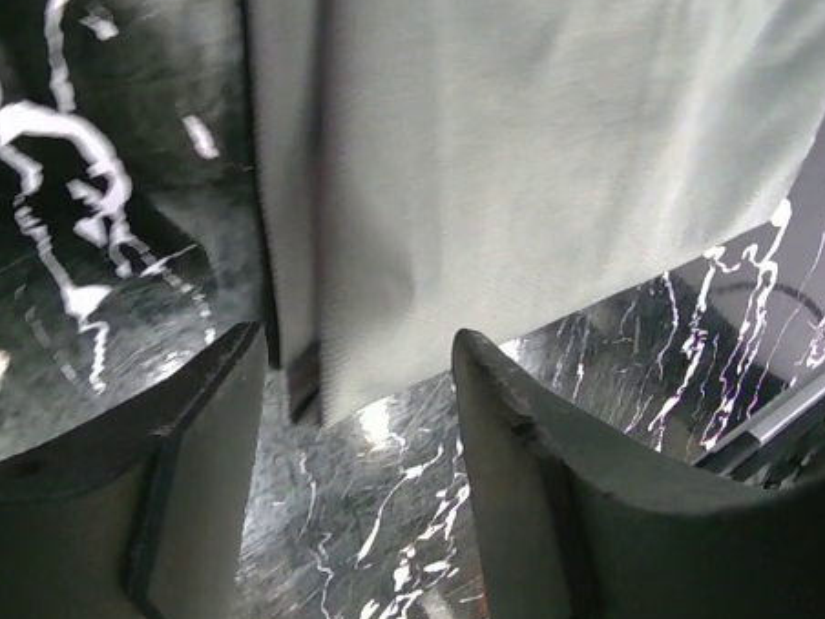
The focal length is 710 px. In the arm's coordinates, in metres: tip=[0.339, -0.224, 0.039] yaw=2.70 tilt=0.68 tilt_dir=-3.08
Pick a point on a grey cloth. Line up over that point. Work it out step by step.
Grey cloth: at (553, 39)
Spot straight below the gripper: (332, 322)
Offset right in the image ≈ 0.061 m
Offset up in the image ≈ 0.052 m
Image right, in the arm's axes = (cos(yaw), sin(yaw)) = (cos(2.70), sin(2.70)) = (-0.904, 0.427)
Image up, in the arm's axes = (-sin(yaw), cos(yaw)) = (-0.427, -0.904)
Move = offset right × image right + offset up × image up = 0.061 × (-0.904, 0.427) + 0.052 × (-0.427, -0.904) = (-0.077, -0.021) m
Goal = tip + move = (0.339, -0.224) + (-0.077, -0.021) = (0.262, -0.245) m
Distance to move = √((-0.077)² + (-0.021)²) = 0.080 m
Lined up already (within 0.02 m)? 0.080 ≥ 0.02, so no
